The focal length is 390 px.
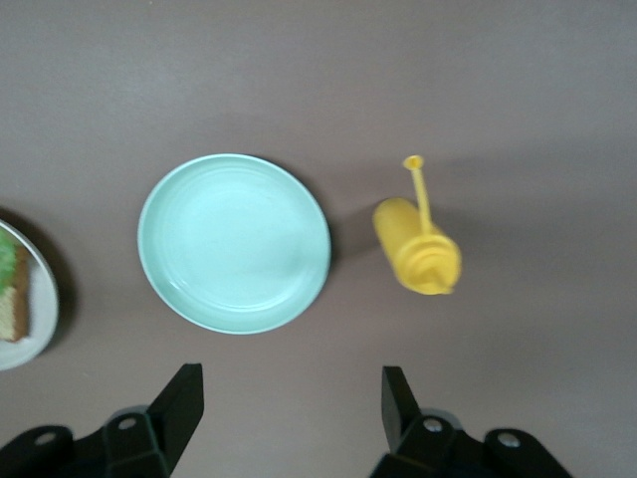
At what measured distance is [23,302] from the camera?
1.411 feet

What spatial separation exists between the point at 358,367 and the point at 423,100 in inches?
12.53

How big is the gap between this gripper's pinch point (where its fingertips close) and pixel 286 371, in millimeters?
333

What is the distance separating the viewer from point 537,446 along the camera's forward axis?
10.0cm

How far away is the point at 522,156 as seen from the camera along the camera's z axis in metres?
0.400

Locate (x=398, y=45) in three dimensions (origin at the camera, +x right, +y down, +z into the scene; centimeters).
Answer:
(7.4, -18.8, 36.8)

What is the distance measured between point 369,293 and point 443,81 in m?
0.238

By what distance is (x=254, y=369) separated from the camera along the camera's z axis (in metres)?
0.478

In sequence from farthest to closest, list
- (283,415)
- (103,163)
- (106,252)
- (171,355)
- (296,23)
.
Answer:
1. (283,415)
2. (171,355)
3. (106,252)
4. (103,163)
5. (296,23)

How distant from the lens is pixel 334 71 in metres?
0.374

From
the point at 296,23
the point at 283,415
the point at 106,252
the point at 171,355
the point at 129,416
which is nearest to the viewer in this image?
the point at 129,416

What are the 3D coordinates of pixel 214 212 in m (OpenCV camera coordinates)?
(-0.113, -0.030, 0.410)

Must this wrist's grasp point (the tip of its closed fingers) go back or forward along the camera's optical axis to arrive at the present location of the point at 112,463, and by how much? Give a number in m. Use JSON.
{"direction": "back", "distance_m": 0.070}

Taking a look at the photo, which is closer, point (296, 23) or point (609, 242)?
point (296, 23)

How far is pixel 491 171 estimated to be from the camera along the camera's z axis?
405 mm

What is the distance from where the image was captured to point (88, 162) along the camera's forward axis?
399 mm

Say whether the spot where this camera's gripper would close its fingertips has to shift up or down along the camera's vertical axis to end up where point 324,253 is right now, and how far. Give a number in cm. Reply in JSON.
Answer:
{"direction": "up", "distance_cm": 4.6}

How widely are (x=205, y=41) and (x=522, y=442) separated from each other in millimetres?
396

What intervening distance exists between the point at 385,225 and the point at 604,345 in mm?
345

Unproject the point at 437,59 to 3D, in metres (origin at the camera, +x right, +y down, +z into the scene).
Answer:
(0.113, -0.176, 0.372)

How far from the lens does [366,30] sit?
1.194 ft

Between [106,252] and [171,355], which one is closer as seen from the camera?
[106,252]

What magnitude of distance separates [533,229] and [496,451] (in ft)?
1.264

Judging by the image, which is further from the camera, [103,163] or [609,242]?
[609,242]

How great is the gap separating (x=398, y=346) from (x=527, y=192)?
22.8 centimetres

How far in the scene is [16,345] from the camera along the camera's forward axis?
44.6cm

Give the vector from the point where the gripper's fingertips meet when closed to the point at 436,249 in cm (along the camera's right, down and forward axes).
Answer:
(9.3, -5.4, 11.0)
